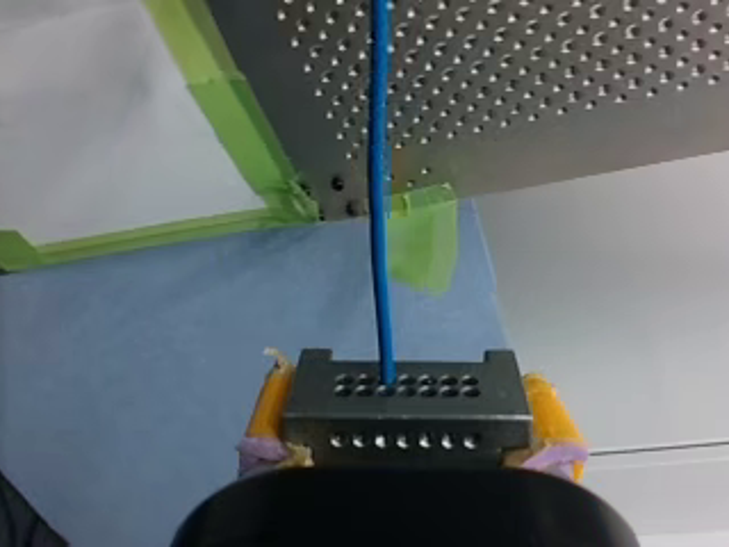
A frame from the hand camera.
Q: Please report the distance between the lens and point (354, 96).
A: Around 0.490 m.
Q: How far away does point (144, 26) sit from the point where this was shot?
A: Around 0.463 m.
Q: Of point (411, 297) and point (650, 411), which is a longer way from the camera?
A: Point (650, 411).
